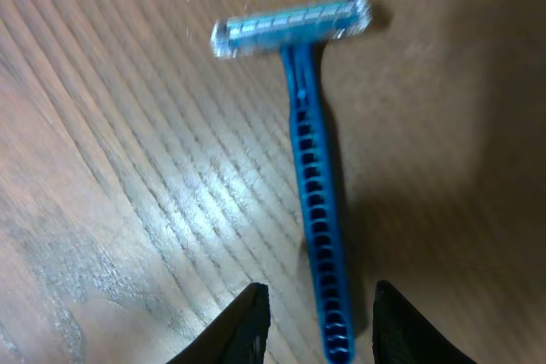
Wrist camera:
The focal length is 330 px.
**how far in front of the tool tip is the small blue-grey razor, along the approach
(in cm)**
About 4 cm along the axis.

**Give me the in-plane correction for aiming the gripper at the small blue-grey razor. (in cm)**
1 cm left and 7 cm up, then it's aligned.

